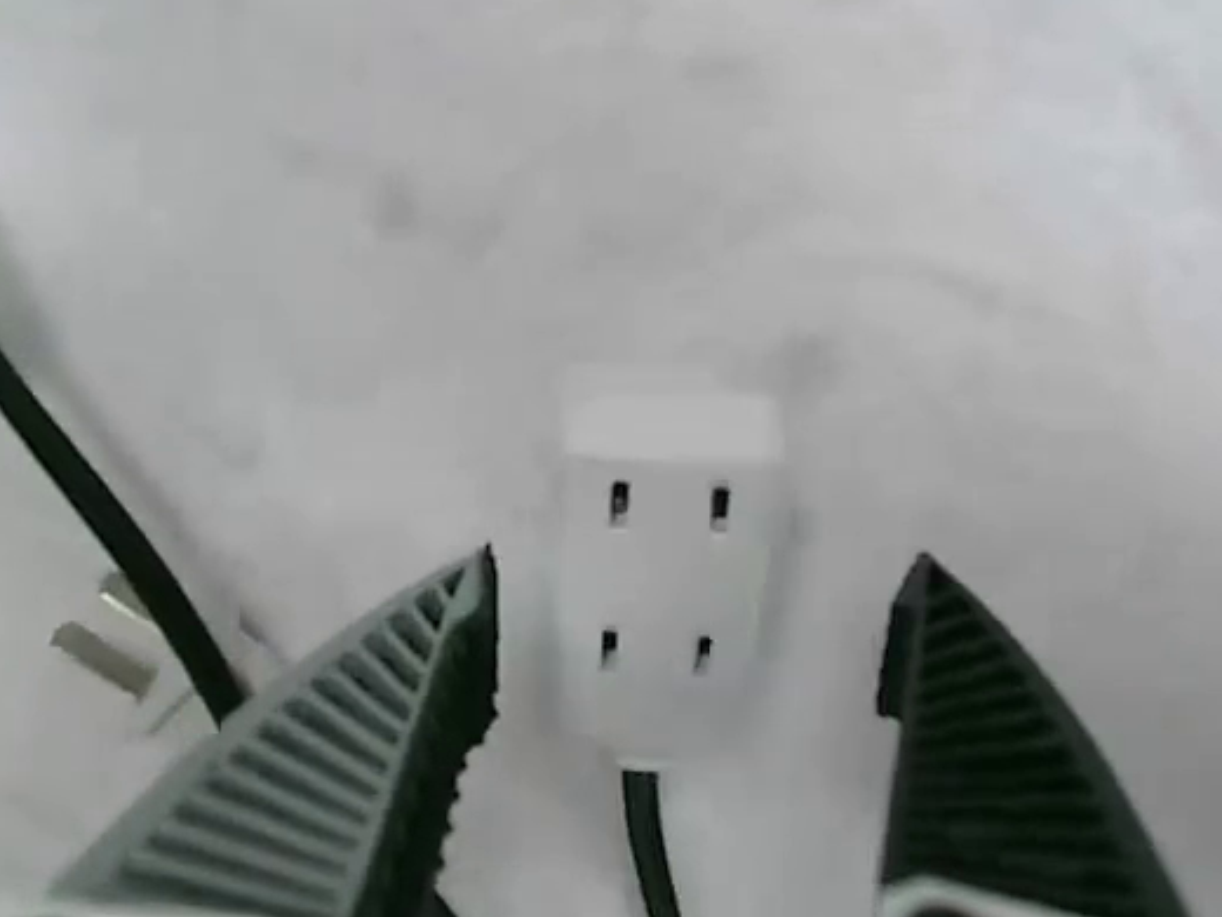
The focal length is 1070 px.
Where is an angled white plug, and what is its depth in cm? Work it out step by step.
Location: (677, 478)
Endpoints: (558, 570), (772, 583)
Size in the image = √((772 - 558)² + (583 - 570)²) = 214 px
Actual size ≈ 2.9 cm
Distance from the camera = focal length × actual size / size in the image = 1070 × 2.9 / 214 = 14.5 cm
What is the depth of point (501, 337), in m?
0.14
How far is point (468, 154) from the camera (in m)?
0.13
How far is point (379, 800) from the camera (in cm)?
9.2
